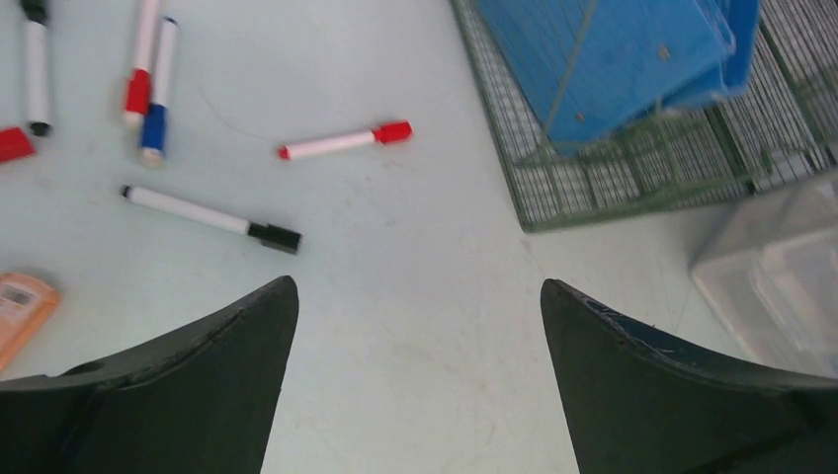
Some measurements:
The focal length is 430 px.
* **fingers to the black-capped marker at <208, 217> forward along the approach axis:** 0.092 m
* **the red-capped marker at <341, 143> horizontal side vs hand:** left
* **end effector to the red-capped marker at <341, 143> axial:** 0.171 m
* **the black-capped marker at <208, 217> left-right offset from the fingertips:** left: 0.128 m
